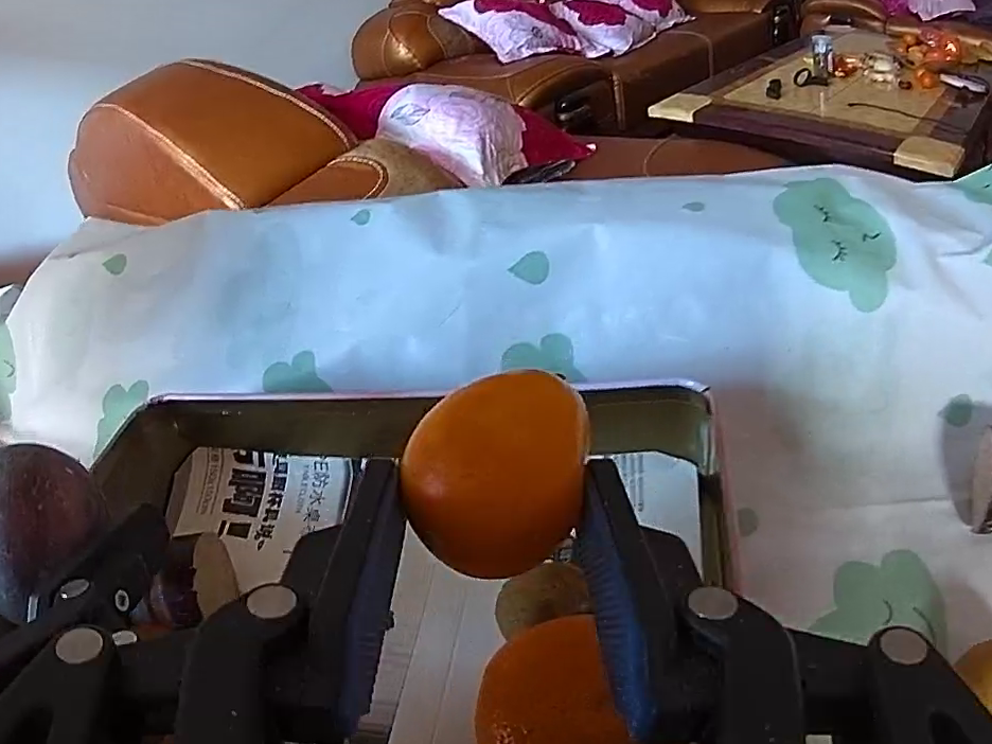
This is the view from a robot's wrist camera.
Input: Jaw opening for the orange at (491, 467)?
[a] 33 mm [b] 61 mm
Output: [a] 33 mm
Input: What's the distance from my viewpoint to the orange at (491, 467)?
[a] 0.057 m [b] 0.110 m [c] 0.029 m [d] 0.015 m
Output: [b] 0.110 m
